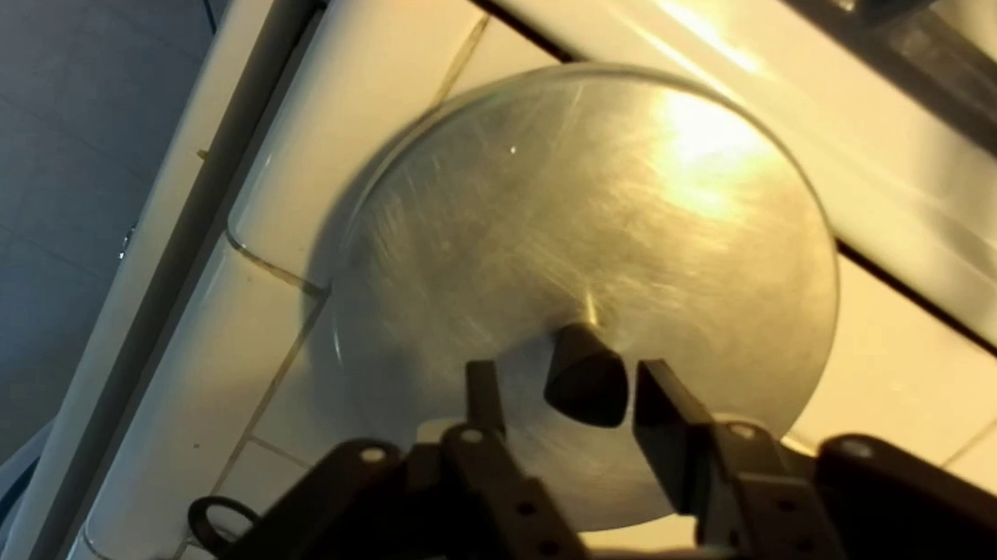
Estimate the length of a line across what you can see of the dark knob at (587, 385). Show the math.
Physical size ~ 2.4 cm
Opposite edges: (580, 421), (598, 336)
Apparent size = sqrt((598 - 580)**2 + (421 - 336)**2) = 87 px
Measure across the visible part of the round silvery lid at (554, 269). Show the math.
Physical size ~ 15.4 cm
Opposite edges: (370, 184), (812, 389)
Apparent size = sqrt((812 - 370)**2 + (389 - 184)**2) = 487 px
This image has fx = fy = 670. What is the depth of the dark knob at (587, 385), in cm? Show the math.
Distance = focal length * physical size / apparent size = 670 * 2.4 / 87 = 18.5 cm
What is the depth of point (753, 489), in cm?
10.0
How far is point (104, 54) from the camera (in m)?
1.127
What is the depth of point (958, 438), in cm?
24.1
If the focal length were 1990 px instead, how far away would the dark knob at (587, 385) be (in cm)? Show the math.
Distance = focal length * physical size / apparent size = 1990 * 2.4 / 87 = 54.9 cm
